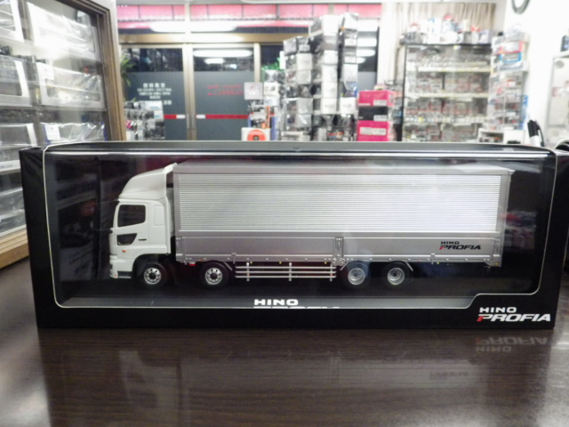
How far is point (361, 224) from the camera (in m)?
0.309
